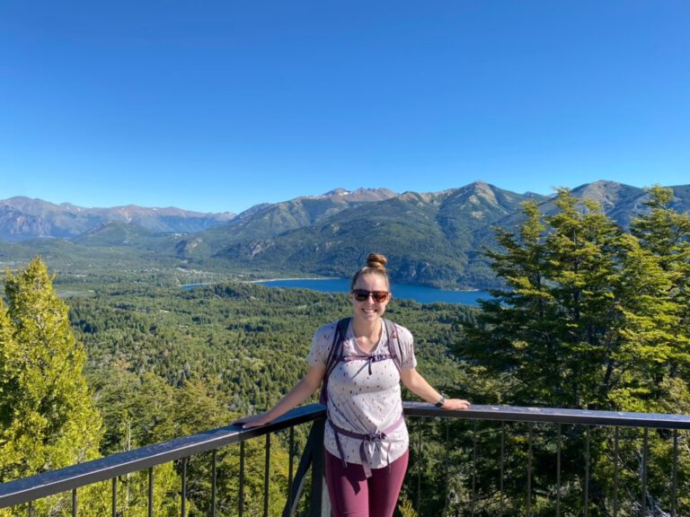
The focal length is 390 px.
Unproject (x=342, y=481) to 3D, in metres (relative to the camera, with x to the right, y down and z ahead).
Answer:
(-0.01, 1.04, 1.82)

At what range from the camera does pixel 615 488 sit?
2146mm

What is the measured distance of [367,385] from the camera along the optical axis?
1.83m

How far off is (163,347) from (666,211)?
7731cm

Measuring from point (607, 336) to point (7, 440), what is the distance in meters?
16.7

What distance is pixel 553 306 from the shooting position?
11.8 meters

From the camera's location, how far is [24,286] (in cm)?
1216

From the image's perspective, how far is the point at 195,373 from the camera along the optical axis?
54.5 m

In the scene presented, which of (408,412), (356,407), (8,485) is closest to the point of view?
(8,485)

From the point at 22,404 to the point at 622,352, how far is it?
16.7m

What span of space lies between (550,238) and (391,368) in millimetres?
12451

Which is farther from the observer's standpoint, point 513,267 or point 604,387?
point 513,267

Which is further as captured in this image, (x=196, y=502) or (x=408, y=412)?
(x=196, y=502)

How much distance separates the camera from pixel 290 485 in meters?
2.14

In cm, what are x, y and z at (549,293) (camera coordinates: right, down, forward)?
(614, 104, 1171)

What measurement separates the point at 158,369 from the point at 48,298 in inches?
2103

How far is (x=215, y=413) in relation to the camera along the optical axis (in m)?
19.1

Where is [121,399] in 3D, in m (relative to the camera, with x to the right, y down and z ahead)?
(-13.47, 8.54, 23.53)

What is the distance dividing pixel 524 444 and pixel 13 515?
1155cm

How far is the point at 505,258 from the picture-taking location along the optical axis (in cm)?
1306

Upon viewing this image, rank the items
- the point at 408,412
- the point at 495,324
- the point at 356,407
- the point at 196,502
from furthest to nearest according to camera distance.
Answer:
the point at 196,502
the point at 495,324
the point at 408,412
the point at 356,407

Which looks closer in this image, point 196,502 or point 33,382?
point 33,382

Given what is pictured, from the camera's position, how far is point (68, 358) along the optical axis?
40.6 ft
